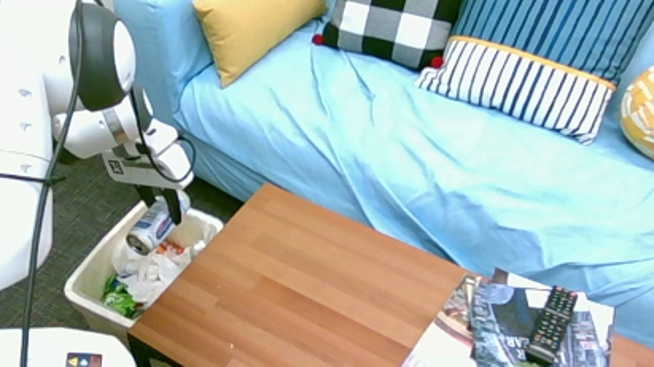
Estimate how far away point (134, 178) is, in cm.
119.8
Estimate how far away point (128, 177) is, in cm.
120.7
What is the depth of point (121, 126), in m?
0.995
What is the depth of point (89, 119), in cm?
98.1
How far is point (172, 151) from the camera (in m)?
1.109
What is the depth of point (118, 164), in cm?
120.0
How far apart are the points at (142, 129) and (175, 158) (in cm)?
11.0
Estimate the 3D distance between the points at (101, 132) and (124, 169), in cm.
21.0
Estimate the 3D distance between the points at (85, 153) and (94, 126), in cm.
5.0
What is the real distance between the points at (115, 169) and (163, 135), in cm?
16.5
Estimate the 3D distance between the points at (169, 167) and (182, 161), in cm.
3.0
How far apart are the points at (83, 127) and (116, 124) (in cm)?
5.1
